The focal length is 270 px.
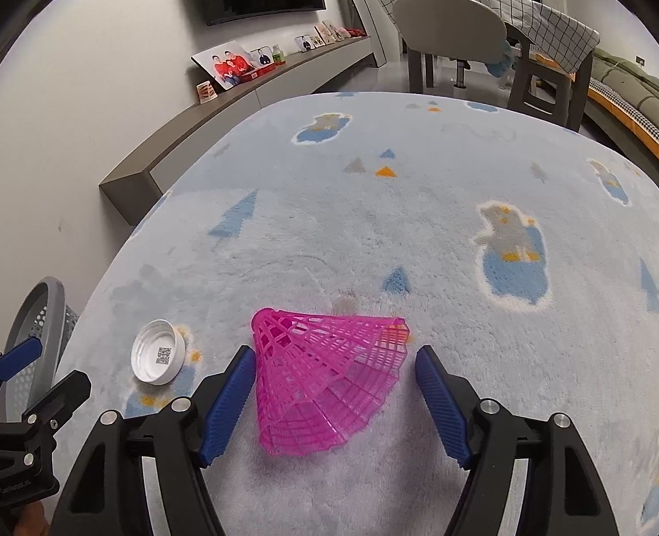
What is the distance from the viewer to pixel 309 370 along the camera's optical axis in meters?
0.11

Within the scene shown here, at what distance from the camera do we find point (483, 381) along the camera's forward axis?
0.336 ft

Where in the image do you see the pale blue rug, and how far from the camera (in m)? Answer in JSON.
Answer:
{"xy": [378, 234], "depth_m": 0.167}

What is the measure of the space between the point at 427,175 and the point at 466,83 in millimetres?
2590

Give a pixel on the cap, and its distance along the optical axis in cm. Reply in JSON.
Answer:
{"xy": [158, 358], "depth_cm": 13.5}

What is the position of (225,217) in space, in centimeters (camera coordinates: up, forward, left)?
(4.2, 20.7, 8.5)

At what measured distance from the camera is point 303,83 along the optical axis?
1.10 m

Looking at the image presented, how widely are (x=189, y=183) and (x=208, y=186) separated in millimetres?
41

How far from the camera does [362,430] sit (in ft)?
0.33

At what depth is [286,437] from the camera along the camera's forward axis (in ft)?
0.34

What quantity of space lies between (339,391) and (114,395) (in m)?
0.16

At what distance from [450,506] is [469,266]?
126 mm

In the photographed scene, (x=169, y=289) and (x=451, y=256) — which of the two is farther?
(x=169, y=289)

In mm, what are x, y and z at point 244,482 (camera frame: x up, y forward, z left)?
(-98, 92, 41)

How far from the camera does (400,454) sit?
9.1 centimetres

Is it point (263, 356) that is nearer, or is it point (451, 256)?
point (263, 356)

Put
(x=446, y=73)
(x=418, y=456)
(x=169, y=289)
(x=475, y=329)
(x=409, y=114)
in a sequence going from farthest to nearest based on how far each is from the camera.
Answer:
(x=446, y=73) → (x=409, y=114) → (x=169, y=289) → (x=475, y=329) → (x=418, y=456)

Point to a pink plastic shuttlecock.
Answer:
(330,379)

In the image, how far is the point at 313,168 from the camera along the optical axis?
22.7 centimetres

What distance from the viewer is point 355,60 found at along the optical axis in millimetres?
1696
